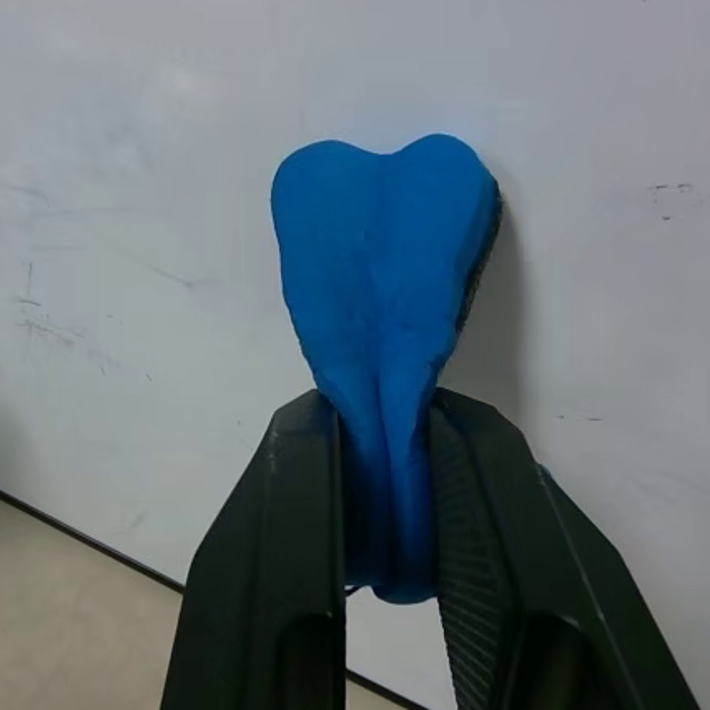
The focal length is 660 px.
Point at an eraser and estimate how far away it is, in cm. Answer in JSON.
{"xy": [388, 298], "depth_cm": 9.7}
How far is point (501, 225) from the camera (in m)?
0.106
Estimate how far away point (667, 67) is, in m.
0.087
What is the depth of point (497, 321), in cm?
11.5
